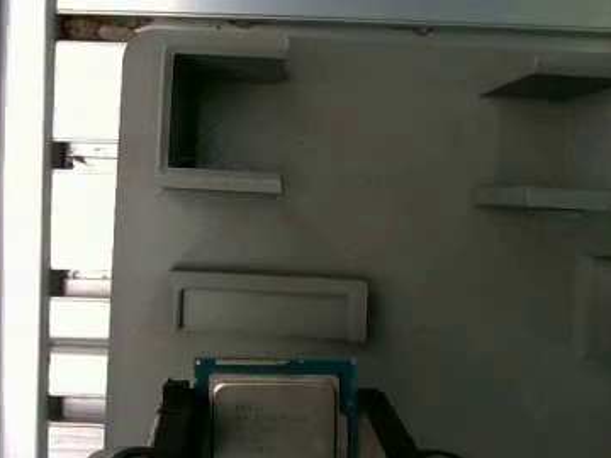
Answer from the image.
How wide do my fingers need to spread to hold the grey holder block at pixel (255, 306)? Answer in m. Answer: roughly 0.018 meters
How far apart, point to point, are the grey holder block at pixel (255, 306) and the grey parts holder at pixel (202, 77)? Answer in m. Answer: roughly 0.068 meters
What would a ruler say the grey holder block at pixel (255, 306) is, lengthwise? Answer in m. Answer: roughly 0.055 meters
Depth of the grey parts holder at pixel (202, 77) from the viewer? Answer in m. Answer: roughly 0.197 meters
